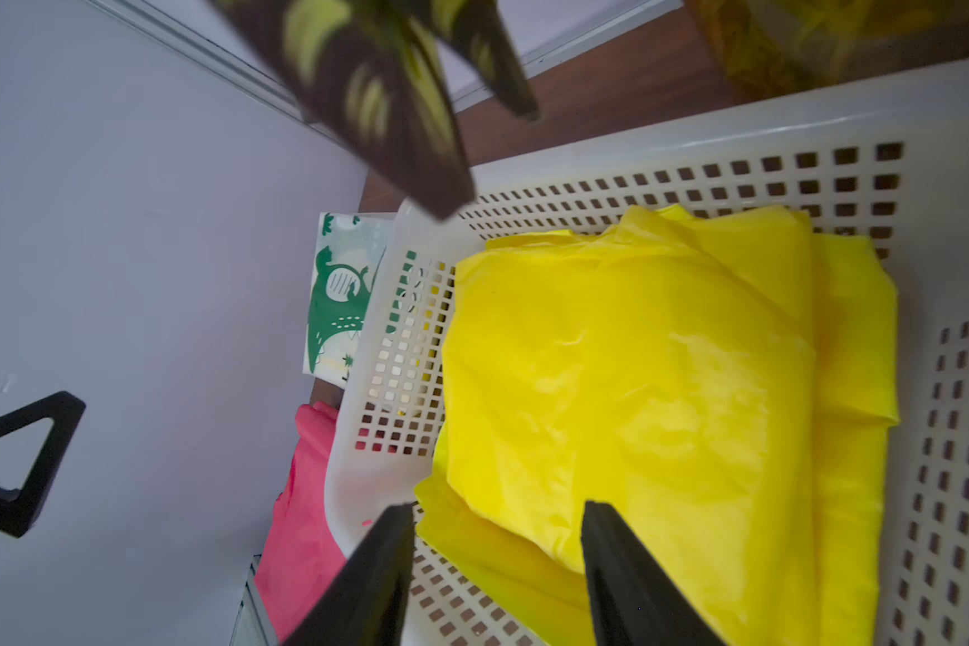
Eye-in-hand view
how much do we shift the wrist sideways to center the fingers on the basket at (878, 155) 13.1 centimetres to the right
How far in the gripper's pointing direction does the basket at (878, 155) lie beyond the fingertips? 7.5 centimetres
Where does the basket at (878, 155) lie vertically with respect to the gripper's line of approach, according to the wrist camera? 7.6 centimetres up
